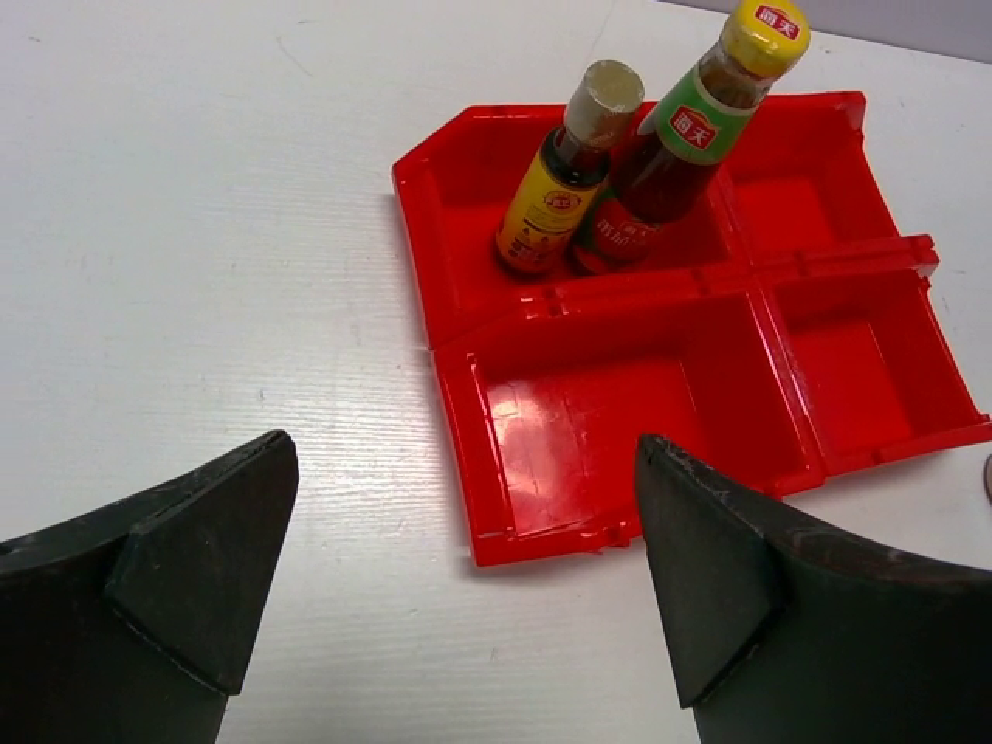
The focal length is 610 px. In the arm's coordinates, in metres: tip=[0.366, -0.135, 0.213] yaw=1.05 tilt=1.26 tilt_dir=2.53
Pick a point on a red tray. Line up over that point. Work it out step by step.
Red tray: pixel (620, 419)
Where the gripper would land: (385, 534)
Gap right in the picture ≈ 0.141 m
Gap up in the picture ≈ 0.073 m
Picture right, in the arm's axes = (cos(yaw), sin(yaw)) = (cos(1.05), sin(1.05)) = (0.498, 0.867)
Picture up, in the arm's axes = (-sin(yaw), cos(yaw)) = (-0.867, 0.498)
Move = gap right * picture right + gap up * picture up = 0.141 * (0.498, 0.867) + 0.073 * (-0.867, 0.498) = (0.007, 0.159) m
New position = tip + move = (0.366, -0.135) + (0.007, 0.159) = (0.373, 0.024) m
Distance to move = sqrt(0.007^2 + 0.159^2) = 0.159 m
Lined up before the move (within 0.02 m)? 0.159 >= 0.02, so no
